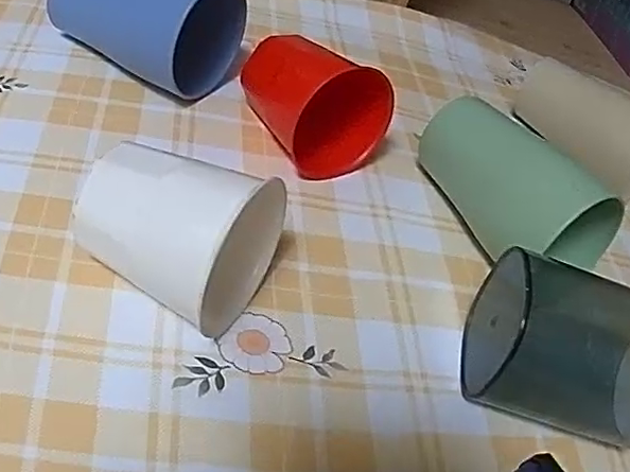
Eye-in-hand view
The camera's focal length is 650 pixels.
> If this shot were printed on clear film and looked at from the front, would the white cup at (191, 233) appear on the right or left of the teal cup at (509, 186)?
left
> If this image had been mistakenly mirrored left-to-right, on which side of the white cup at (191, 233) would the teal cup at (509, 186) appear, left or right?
left
